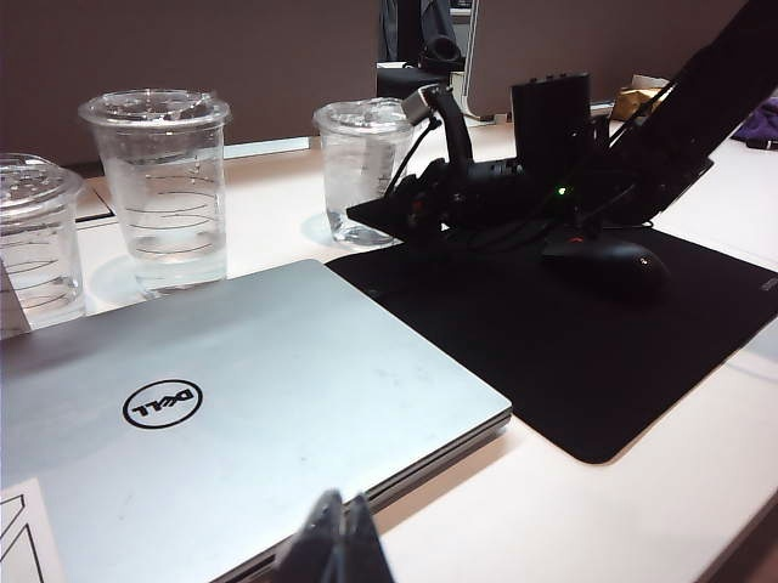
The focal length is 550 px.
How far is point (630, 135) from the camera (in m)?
0.416
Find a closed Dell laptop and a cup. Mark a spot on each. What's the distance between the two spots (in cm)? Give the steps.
Closed Dell laptop: at (243, 400), depth ≈ 31.2 cm
Cup: at (359, 158), depth ≈ 48.2 cm
Gap in the image plane ≈ 18.6 cm
Depth gap = 48.2 - 31.2 = 17.0 cm
Distance = √(gap in the image plane² + depth gap²) = √(18.6² + 17.0²) = 25.2 cm
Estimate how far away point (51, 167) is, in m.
0.356
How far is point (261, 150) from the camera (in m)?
0.799
